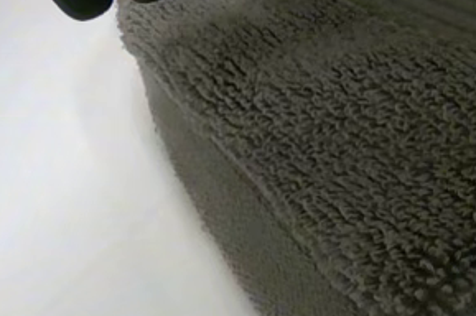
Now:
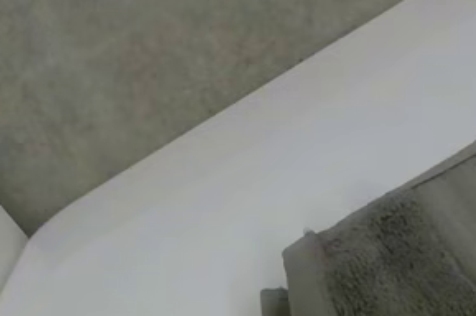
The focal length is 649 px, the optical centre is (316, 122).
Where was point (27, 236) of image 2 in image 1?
out of view
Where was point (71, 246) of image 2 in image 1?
out of view
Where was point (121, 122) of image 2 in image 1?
out of view
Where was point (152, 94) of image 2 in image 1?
out of view
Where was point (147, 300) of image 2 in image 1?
out of view
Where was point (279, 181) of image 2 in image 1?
out of view
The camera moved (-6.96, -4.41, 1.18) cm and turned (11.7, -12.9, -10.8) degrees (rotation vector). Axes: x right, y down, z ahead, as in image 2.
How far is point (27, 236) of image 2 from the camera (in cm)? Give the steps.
In image 1: out of view, so can't triangulate
Depth by eye ≈ 65.9 cm
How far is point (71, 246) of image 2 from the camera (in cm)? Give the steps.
In image 1: out of view, so can't triangulate
Depth by eye ≈ 54.2 cm
